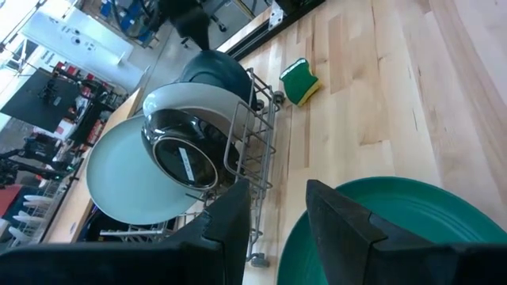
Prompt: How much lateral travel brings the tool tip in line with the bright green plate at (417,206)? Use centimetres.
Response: right 17.1

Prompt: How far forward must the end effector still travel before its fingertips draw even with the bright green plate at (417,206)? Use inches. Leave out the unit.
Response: 5.9

